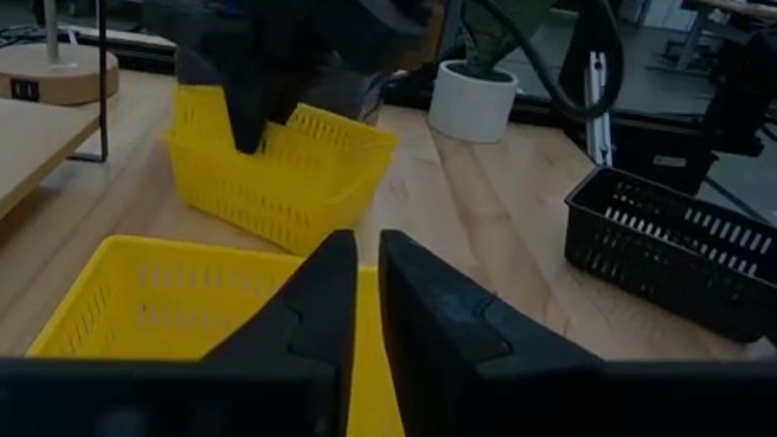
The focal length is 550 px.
### How much reach is still needed along the approach axis to get level with the yellow basket near <290, 192>?
Options: 18.8 in | 10.1 in | 34.7 in | 5.5 in
10.1 in

### Relative to my fingertips, how far to the side is the black basket near <715, 266>?
Options: right 9.9 in | left 9.9 in
right 9.9 in

### Please check if the fingers are aligned to the yellow basket near <290, 192> within 2 in.
Options: Yes | No
No

### I need the approach-axis distance from the fingertips to the black basket near <715, 266>.
Options: 27.6 in | 8.8 in | 18.9 in | 12.9 in
8.8 in

### How much do I need to move up or down, in my own frame, to center the gripper on the black basket near <715, 266>?
Options: down 5.3 in | up 5.3 in
down 5.3 in

